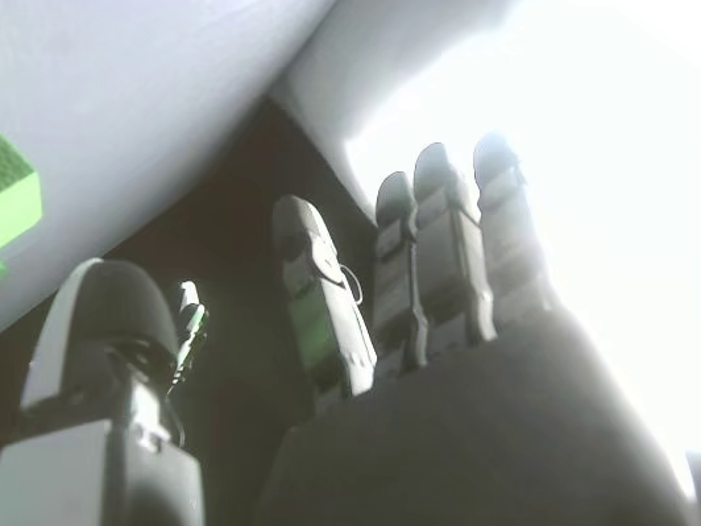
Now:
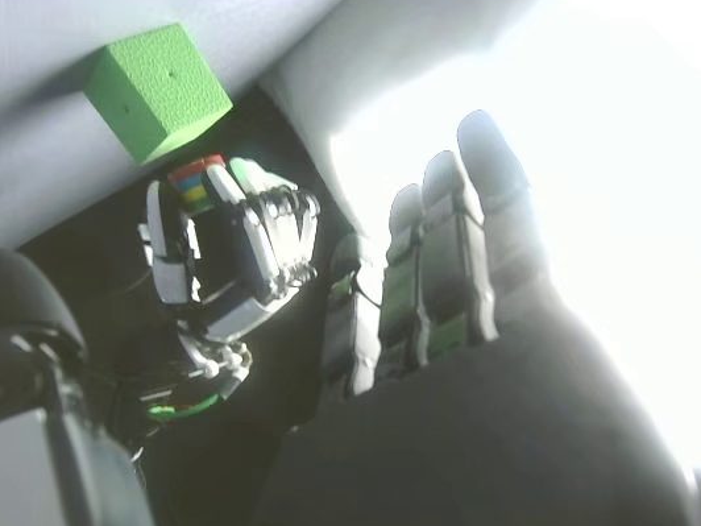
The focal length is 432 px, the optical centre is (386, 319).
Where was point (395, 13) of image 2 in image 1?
[396, 1]
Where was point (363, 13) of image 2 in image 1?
[362, 7]
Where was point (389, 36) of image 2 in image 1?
[392, 26]
